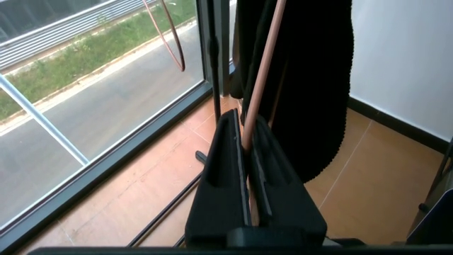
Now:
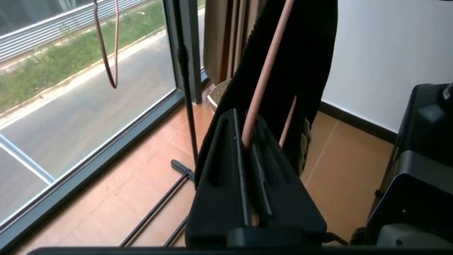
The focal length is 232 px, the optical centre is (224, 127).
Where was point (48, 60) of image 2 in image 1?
[86, 49]
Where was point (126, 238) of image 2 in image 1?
[149, 223]
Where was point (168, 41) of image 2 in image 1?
[197, 32]
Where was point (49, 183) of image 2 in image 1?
[84, 164]
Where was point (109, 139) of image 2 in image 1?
[138, 127]
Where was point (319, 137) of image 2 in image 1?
[350, 137]
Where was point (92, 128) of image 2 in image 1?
[122, 115]
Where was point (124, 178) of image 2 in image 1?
[150, 165]
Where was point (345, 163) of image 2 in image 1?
[377, 167]
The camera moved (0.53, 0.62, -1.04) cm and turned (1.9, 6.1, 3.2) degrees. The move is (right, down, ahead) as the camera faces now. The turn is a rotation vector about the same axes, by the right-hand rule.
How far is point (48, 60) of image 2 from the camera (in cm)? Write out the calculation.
Same point in image 1: (86, 49)
Lens distortion: small
With the camera's turn undone = (86, 49) rotated by (-1.9, -6.1, -3.2) degrees = (48, 61)
Parallax in y = 61 - 60 = 1 px, too small to triangulate
Estimated depth ≈ 90.2 cm
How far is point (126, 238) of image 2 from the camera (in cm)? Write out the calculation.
Same point in image 1: (149, 223)
Lens distortion: small
With the camera's turn undone = (149, 223) rotated by (-1.9, -6.1, -3.2) degrees = (125, 241)
Parallax in y = 241 - 238 = 3 px, too small to triangulate
Estimated depth ≈ 101.4 cm
